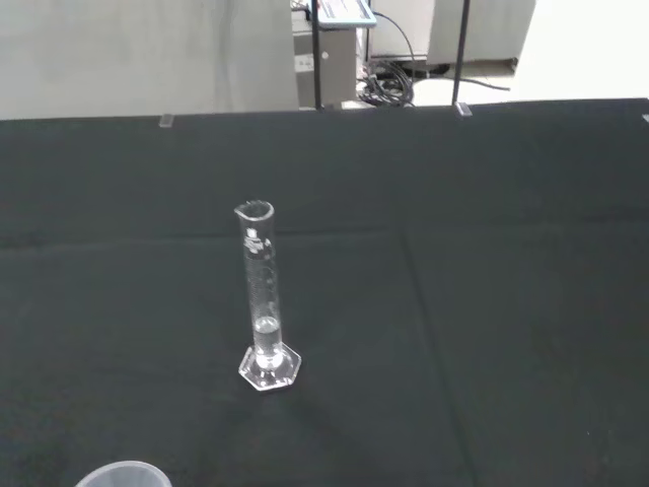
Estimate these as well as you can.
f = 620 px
Estimate depth: the cylinder at column 264, row 303.
The camera is 55.6 cm from the cylinder at column 264, row 303.
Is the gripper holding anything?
No gripper fingers are clearly visible, and nothing is seen being held.
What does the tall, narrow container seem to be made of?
It seems to be made of clear glass or a similar clear material.
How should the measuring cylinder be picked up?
Grip its upright body gently and keep it level so that it doesn't tip or spill.
If you stretched a string from the cylinder at column 264, row 303 straight to the point at column 616, row 137, how long would it be?
70.1 cm
